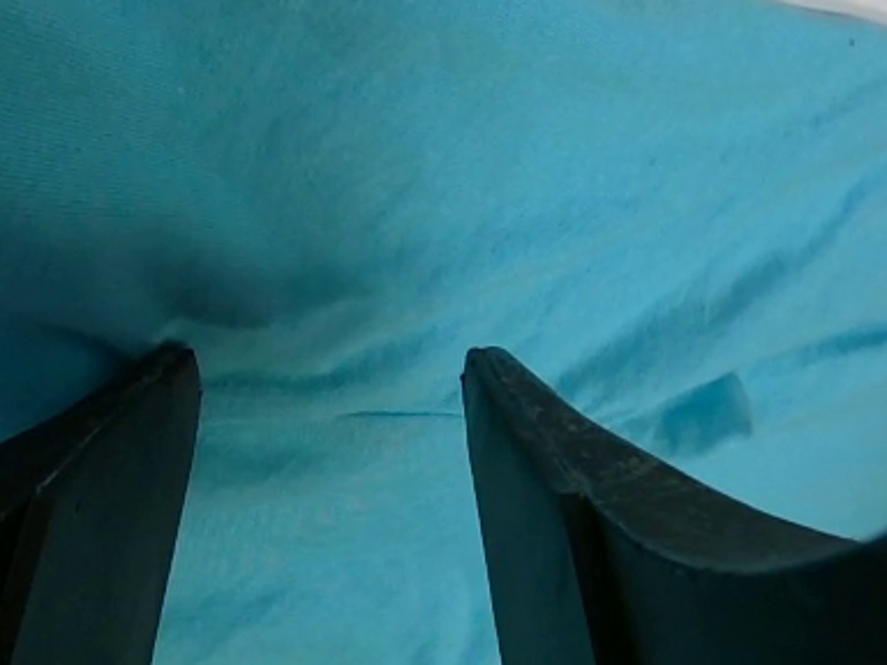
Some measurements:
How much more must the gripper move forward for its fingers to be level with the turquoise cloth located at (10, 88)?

0.5cm

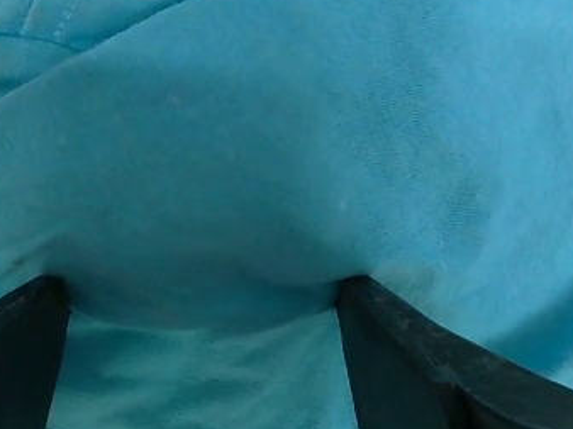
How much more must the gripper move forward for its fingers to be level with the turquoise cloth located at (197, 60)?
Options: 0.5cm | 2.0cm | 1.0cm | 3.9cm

2.0cm

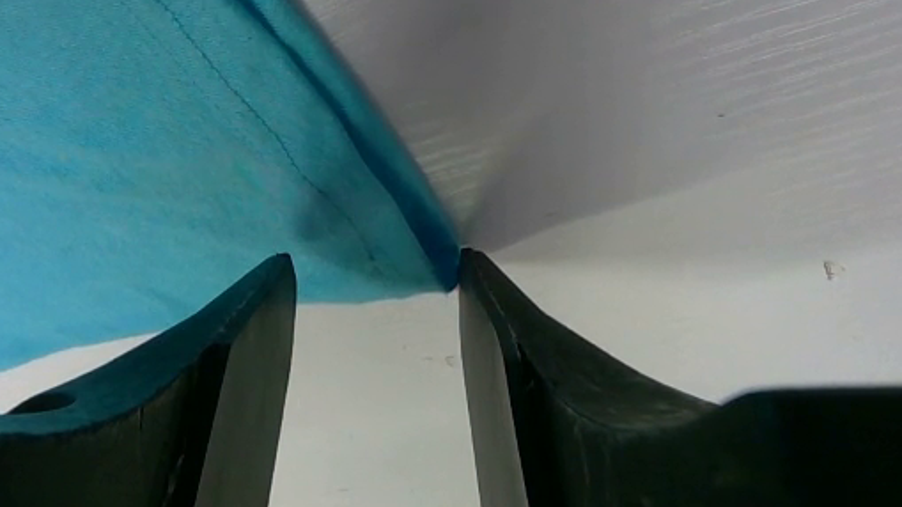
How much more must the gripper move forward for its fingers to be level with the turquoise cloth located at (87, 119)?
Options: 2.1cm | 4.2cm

2.1cm

